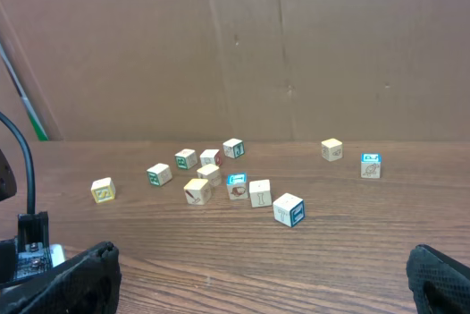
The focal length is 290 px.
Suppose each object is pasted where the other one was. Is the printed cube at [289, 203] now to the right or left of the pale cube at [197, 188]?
left

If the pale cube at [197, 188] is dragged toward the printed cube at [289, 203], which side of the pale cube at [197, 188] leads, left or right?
right

